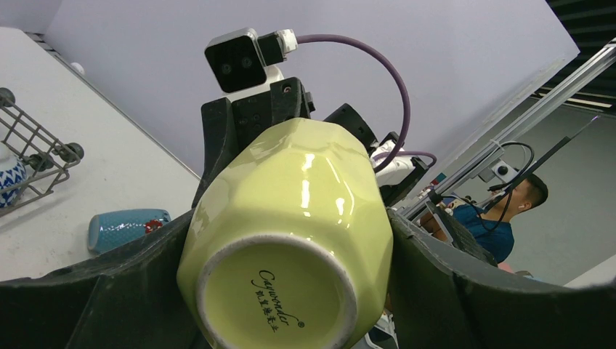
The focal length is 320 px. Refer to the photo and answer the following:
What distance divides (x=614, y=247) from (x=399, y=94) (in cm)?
246.2

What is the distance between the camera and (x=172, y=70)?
0.808 meters

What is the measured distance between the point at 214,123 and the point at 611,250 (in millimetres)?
3008

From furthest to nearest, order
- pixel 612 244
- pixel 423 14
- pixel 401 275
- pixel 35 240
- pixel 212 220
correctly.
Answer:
pixel 612 244 → pixel 423 14 → pixel 35 240 → pixel 401 275 → pixel 212 220

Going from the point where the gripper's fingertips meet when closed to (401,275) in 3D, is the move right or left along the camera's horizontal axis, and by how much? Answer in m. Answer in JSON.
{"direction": "right", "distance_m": 0.039}

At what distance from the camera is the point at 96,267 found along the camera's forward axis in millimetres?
77

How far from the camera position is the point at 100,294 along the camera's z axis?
69 mm

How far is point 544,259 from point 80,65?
10.234 ft

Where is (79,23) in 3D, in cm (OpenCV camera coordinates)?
(-57.6, -39.2, 78.8)

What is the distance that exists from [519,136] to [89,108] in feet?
3.388

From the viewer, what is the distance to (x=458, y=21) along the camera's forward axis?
0.786 metres

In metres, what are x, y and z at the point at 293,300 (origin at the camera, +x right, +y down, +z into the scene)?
(-0.004, 0.035, 0.090)

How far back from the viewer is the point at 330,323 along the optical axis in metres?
0.092

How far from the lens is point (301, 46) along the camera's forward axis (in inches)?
30.54

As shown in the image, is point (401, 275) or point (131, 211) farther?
point (131, 211)

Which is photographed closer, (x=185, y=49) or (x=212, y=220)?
(x=212, y=220)

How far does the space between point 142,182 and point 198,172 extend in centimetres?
23.4

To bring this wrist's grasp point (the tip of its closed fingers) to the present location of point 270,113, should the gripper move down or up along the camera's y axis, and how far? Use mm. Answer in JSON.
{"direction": "up", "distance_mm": 66}

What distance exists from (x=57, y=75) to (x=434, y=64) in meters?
0.916

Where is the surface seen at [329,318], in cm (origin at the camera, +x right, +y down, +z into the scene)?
(0.7, 4.1, 9.1)

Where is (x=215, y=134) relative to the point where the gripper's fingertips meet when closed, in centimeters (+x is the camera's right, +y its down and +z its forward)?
(-5.8, -4.7, 6.8)

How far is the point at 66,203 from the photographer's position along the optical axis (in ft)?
1.653

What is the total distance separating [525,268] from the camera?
251.6 cm

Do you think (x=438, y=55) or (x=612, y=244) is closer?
(x=438, y=55)

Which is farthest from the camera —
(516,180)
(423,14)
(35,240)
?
(423,14)

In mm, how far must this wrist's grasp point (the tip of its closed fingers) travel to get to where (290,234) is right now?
67

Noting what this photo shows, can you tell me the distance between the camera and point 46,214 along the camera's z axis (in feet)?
1.539
